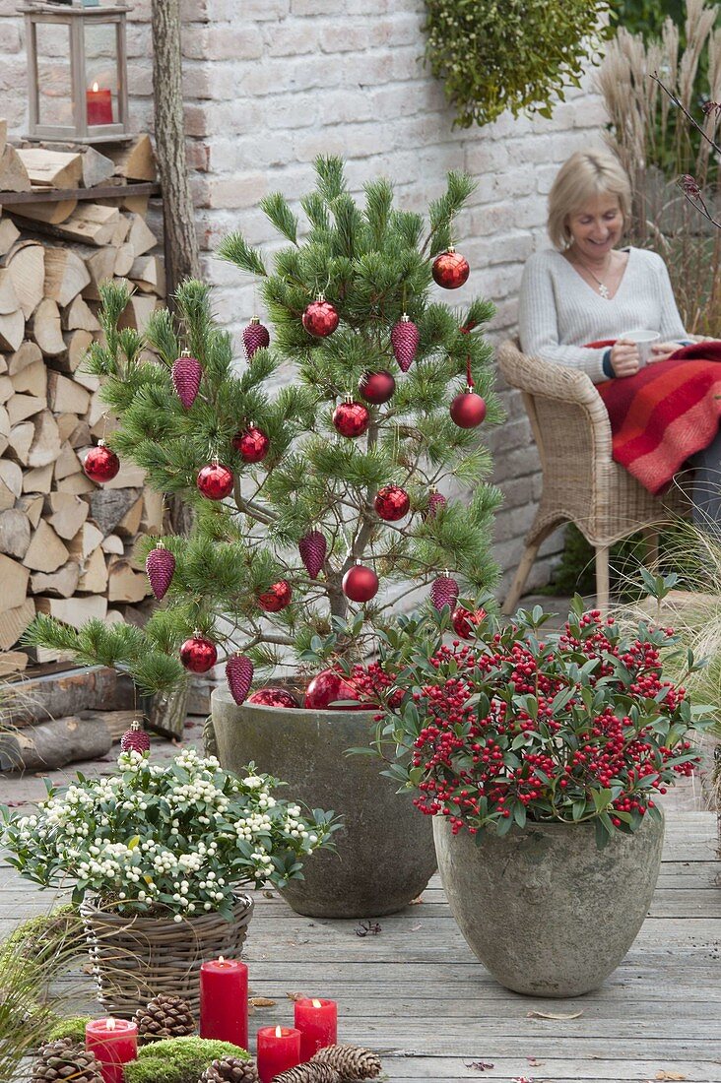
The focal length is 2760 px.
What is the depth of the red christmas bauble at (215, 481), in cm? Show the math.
Edges: (215, 460), (215, 501)
Real size: about 6.4 cm
Size in the image = 501 - 460 = 41 px
Depth = focal length * real size / size in the image = 2760 * 6.4 / 41 = 430.8 cm
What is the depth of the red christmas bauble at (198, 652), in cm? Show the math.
Edges: (198, 635), (198, 674)
Real size: about 6.4 cm
Size in the image = 674 - 635 = 39 px
Depth = focal length * real size / size in the image = 2760 * 6.4 / 39 = 452.9 cm
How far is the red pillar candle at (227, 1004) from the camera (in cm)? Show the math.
Edges: (222, 957), (222, 1041)
Real size: about 10.9 cm
Size in the image = 1041 - 957 = 84 px
Depth = focal length * real size / size in the image = 2760 * 10.9 / 84 = 358.1 cm
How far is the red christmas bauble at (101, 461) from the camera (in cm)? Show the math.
Edges: (87, 451), (115, 478)
Real size: about 6.4 cm
Size in the image = sqrt((115 - 87)^2 + (478 - 451)^2) = 39 px
Depth = focal length * real size / size in the image = 2760 * 6.4 / 39 = 452.9 cm
